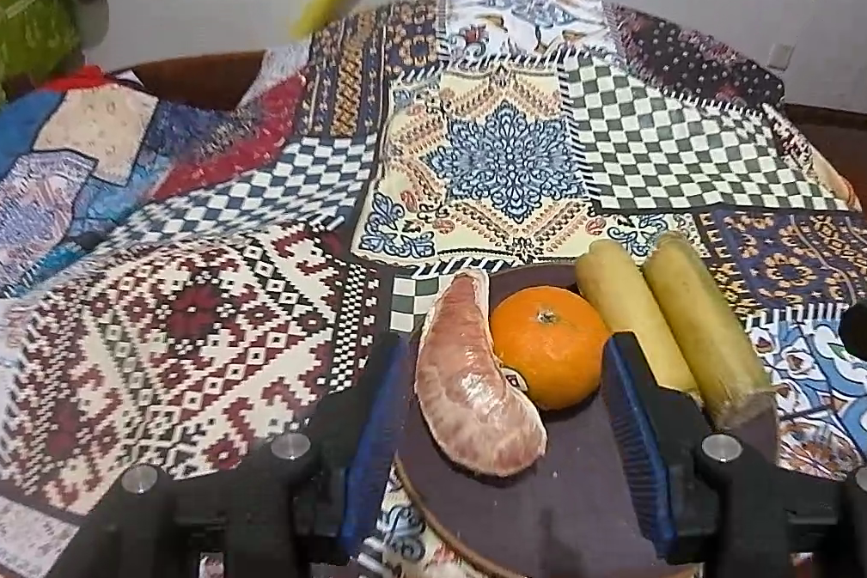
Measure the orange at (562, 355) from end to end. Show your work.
True size ≈ 6.1 cm
Edge pixels: (518, 291), (590, 396)
Size in the image = sqrt((590 - 518)^2 + (396 - 291)^2) = 127 px
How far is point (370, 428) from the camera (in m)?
0.083
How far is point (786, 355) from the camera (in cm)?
27.4
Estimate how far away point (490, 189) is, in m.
0.401
